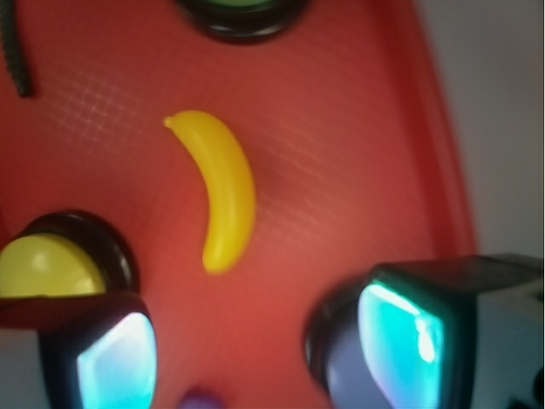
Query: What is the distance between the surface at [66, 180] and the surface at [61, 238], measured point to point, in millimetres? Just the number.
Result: 39
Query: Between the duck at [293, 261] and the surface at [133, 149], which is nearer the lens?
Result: not found
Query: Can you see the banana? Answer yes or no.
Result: yes
